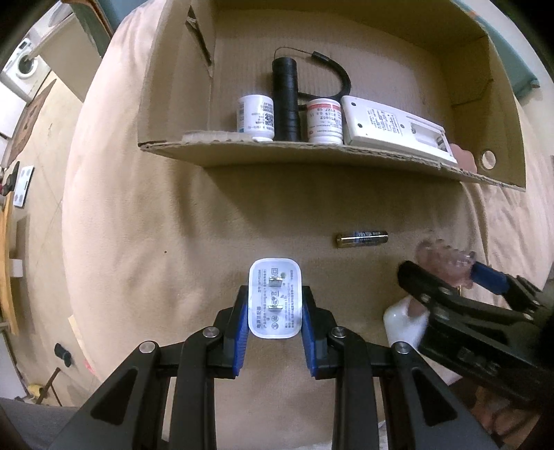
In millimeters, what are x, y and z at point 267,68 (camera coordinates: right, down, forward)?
(-6, -138, 137)

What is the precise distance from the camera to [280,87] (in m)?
0.13

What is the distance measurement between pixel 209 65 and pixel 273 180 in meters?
0.11

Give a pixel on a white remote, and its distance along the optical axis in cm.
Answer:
(395, 130), 13.1 cm

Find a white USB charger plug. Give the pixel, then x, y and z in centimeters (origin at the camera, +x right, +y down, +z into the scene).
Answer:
(274, 300), at (0.0, 3.2, 10.1)

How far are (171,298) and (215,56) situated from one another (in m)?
0.20

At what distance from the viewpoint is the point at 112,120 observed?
14.5 cm

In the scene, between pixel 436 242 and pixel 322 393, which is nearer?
pixel 322 393

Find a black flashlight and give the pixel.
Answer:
[286, 100]

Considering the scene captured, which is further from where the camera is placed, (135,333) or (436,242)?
(436,242)

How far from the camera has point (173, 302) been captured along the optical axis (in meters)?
0.13

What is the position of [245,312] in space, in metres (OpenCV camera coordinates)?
(-0.014, 0.036, 0.095)

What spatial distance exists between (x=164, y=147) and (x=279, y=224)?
9.3 centimetres

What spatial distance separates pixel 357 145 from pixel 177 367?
0.525ft

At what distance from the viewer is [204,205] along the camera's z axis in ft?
0.46

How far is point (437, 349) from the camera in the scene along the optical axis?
67 mm

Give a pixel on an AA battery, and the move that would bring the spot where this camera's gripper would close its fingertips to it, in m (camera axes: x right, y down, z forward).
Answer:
(362, 240), offset (0.064, -0.031, 0.014)

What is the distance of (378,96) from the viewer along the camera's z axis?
0.15 metres

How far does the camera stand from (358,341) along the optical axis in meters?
0.07

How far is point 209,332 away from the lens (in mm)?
76

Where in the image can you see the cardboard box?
(332,154)
